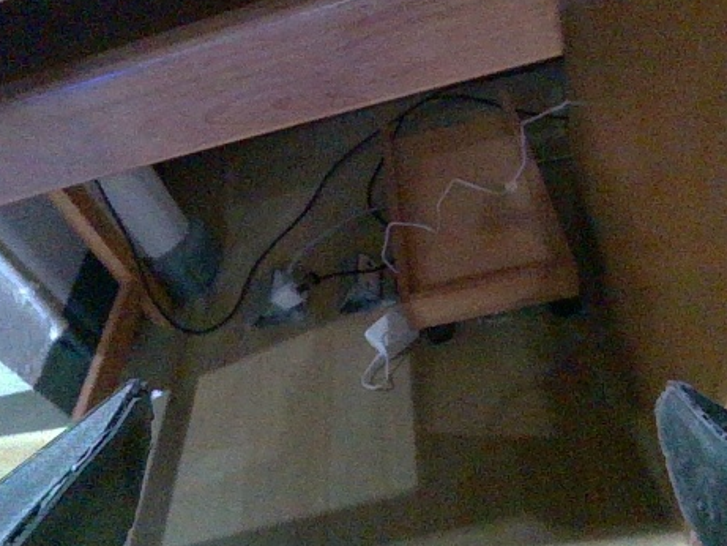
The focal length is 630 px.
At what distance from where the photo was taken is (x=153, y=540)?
0.902m

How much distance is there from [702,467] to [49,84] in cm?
27.4

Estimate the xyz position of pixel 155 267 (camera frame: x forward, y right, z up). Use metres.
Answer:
(1.155, -0.386, 0.010)

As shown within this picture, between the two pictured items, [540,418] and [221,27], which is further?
[540,418]

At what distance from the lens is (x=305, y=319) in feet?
3.658

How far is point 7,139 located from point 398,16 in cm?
18.6

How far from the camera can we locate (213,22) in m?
0.247

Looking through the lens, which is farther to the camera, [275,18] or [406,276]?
[406,276]

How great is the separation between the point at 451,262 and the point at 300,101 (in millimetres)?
714

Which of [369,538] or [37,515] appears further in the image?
[369,538]

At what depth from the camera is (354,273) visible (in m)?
1.153

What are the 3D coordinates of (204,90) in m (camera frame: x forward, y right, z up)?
(0.262, -0.067, 0.077)

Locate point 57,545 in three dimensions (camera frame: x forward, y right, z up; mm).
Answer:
(73, -36, -32)

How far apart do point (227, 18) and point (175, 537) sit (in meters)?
0.837

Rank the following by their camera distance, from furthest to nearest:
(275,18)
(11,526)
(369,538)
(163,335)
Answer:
(163,335), (369,538), (275,18), (11,526)

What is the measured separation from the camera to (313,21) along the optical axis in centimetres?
23.8

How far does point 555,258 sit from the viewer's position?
903 millimetres

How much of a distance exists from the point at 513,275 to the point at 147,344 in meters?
0.701

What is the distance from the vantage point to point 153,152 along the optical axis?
28.6 centimetres

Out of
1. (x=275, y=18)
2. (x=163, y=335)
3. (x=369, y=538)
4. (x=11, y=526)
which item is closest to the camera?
(x=11, y=526)

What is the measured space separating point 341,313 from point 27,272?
50.9cm

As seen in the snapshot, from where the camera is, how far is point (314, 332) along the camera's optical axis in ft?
3.568

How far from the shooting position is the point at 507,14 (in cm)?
23.7
